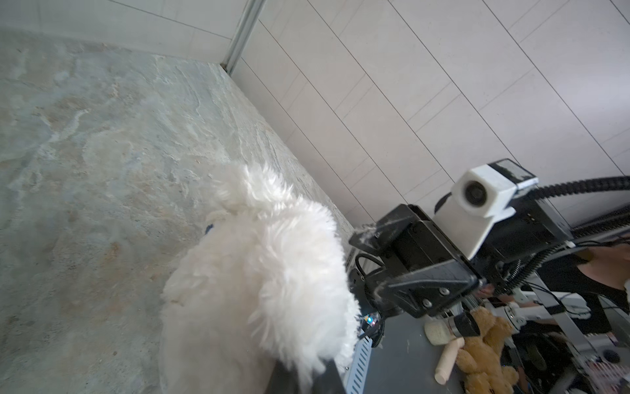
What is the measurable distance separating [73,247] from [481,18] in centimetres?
85.2

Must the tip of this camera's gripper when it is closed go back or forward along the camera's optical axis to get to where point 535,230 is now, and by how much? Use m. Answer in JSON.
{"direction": "forward", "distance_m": 0.120}

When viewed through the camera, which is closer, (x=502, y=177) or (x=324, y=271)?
(x=324, y=271)

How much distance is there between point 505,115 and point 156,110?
811mm

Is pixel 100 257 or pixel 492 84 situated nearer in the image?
pixel 100 257

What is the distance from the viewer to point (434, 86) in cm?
57.6

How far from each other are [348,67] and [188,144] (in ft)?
1.600

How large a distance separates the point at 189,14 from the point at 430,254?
75.8 cm

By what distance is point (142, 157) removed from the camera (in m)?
0.393

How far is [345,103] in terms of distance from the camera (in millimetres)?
681

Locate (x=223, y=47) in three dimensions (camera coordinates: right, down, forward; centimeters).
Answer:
(-26.4, -49.5, 71.8)

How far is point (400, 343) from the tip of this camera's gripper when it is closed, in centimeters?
61.3

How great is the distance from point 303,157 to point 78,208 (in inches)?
24.23

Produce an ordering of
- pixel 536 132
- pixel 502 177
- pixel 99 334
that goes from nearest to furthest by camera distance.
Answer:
pixel 502 177 → pixel 99 334 → pixel 536 132

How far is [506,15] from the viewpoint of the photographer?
48.2cm

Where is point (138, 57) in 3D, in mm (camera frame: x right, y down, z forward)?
(-387, -334, 514)

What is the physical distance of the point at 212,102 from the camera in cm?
60.7

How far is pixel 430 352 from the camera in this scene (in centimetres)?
64.3

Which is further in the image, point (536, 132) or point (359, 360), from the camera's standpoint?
point (536, 132)

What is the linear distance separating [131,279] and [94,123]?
0.872ft

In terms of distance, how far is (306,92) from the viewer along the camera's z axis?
71.7cm

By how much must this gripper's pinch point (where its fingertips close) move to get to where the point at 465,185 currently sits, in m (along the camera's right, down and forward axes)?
(0.142, -0.071, 0.097)

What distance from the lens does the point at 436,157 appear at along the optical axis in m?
0.632

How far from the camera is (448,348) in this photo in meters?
0.657

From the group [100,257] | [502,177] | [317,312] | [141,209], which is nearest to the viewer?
[317,312]

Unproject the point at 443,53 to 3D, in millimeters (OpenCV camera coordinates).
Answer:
(347, -365, 547)

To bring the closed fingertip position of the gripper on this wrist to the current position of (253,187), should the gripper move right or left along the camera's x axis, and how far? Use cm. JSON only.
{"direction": "left", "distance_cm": 2.4}
